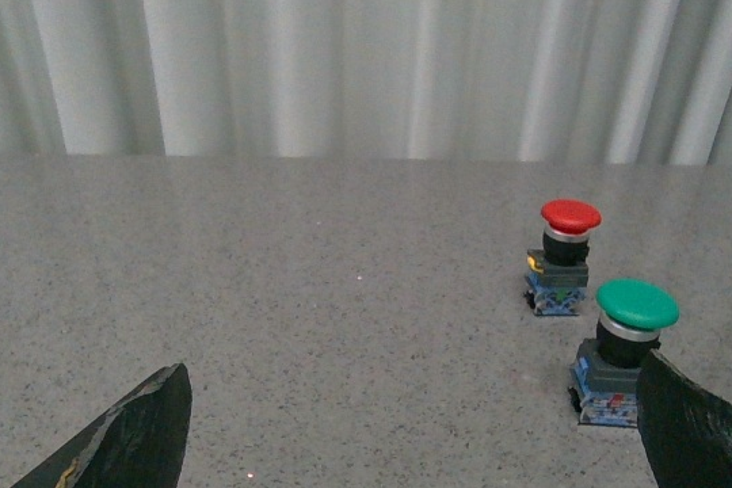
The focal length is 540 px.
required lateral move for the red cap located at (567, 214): right
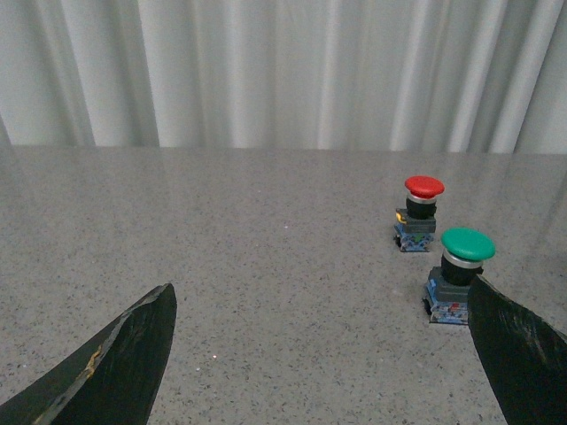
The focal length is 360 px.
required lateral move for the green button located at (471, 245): right
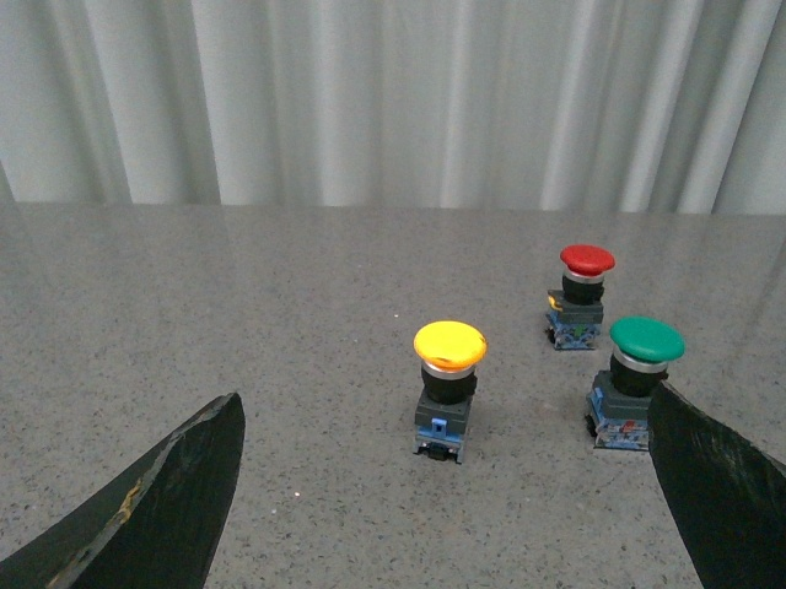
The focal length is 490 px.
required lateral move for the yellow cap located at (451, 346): right
